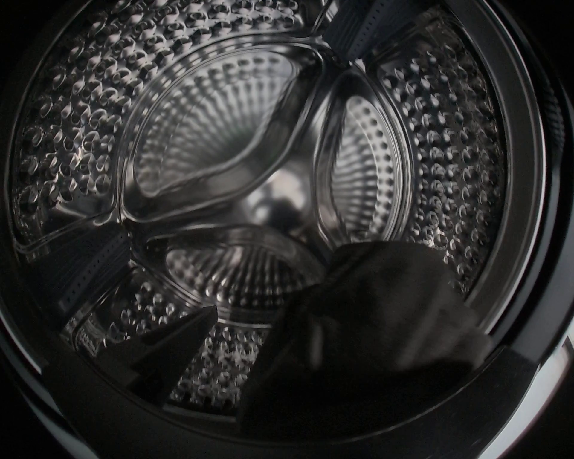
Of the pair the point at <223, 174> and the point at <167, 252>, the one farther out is the point at <167, 252>.
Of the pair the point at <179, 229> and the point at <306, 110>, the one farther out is the point at <179, 229>.
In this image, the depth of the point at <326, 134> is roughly eighteen centimetres.
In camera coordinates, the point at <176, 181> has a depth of eighteen centimetres.
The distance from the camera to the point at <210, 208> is eighteen centimetres.
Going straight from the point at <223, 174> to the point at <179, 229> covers ten centimetres.
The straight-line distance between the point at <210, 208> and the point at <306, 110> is seventeen centimetres.
